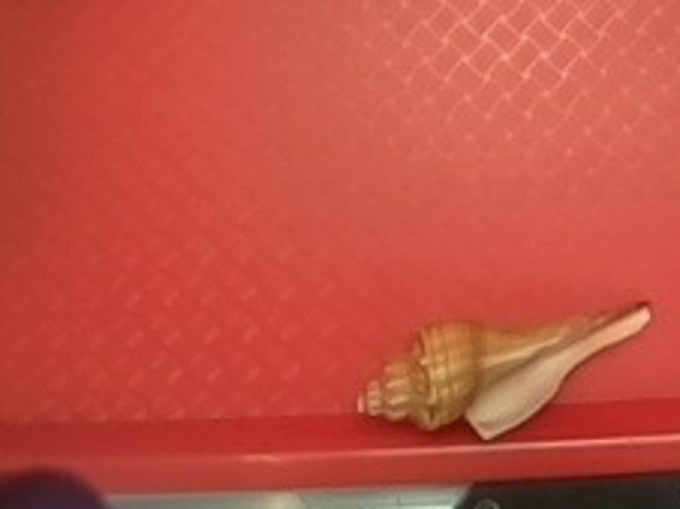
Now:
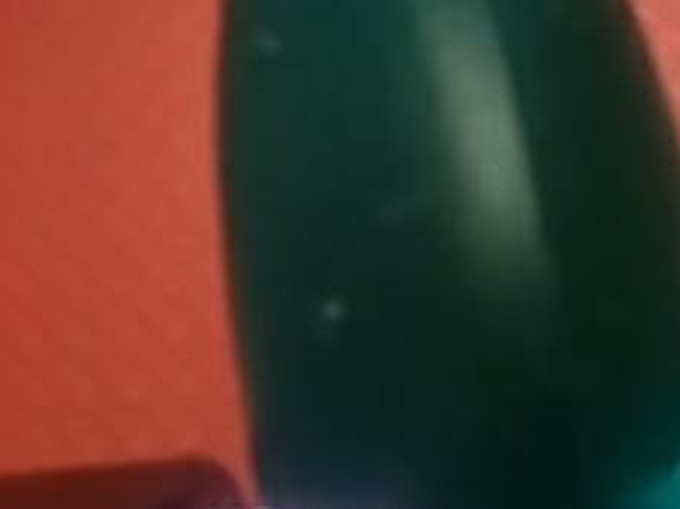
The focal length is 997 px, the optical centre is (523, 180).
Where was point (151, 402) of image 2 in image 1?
[337, 180]
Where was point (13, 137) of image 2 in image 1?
out of view
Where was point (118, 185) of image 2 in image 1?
[316, 19]
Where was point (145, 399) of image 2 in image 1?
[332, 177]
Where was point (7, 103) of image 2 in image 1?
out of view
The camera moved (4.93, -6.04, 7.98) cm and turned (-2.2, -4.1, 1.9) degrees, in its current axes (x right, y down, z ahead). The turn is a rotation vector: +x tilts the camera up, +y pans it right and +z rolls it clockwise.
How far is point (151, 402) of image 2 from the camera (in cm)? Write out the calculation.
Same point in image 1: (337, 180)
Lens distortion: small
Corrected for the turn = (337, 180) rotated by (2.2, 4.1, -1.9) degrees = (409, 147)
Parallax in x = 409 - 151 = 258 px
Pixels from centre = 409 - 523 = -114 px
Depth = (focal length × move right - pixels from centre × move ahead) / parallax = (997 × 4.93 - (-114) × 7.98) / 258 = (4915.21 - (-909.72)) / 258 = 5824.93 / 258 = 22.6 cm
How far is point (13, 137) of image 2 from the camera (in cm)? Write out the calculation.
Same point in image 1: out of view, so can't triangulate
Estimated depth ≈ 22.8 cm
